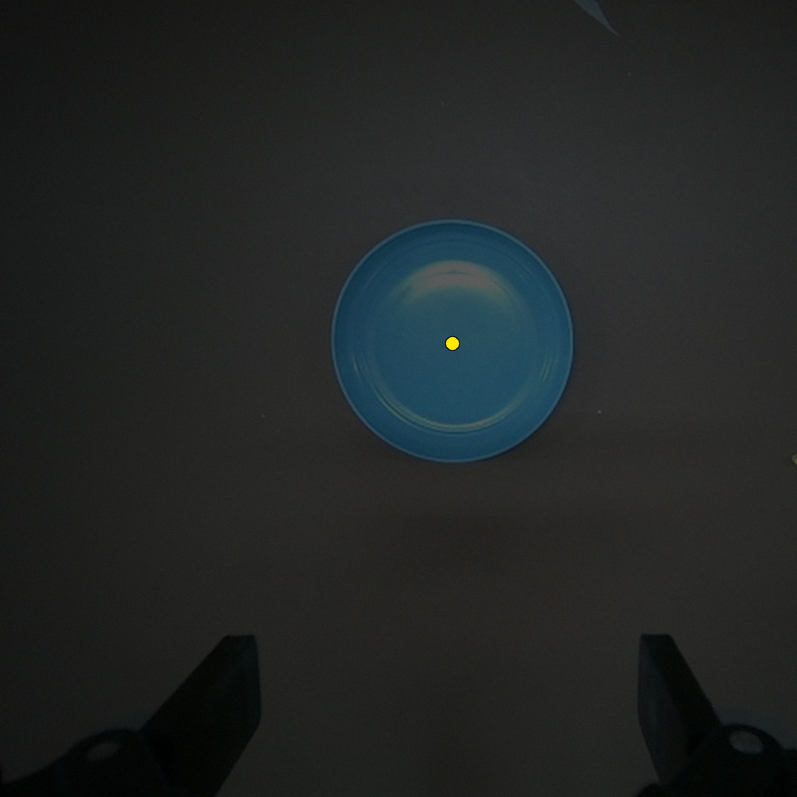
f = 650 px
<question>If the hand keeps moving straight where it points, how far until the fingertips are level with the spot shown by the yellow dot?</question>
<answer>38.7 cm</answer>
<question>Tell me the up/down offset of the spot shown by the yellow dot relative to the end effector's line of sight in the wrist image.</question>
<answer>8.2 cm up</answer>
